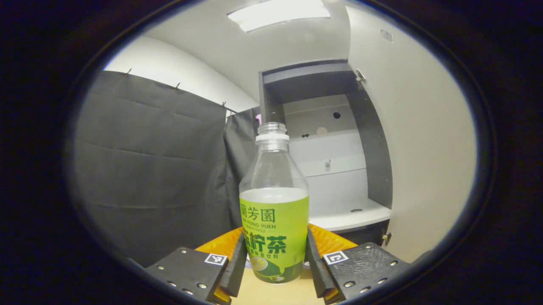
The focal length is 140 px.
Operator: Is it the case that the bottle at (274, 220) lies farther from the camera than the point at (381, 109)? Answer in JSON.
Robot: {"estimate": false}
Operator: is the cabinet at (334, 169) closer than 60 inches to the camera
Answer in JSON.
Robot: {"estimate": true}
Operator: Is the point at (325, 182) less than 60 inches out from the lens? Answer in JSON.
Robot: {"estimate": true}
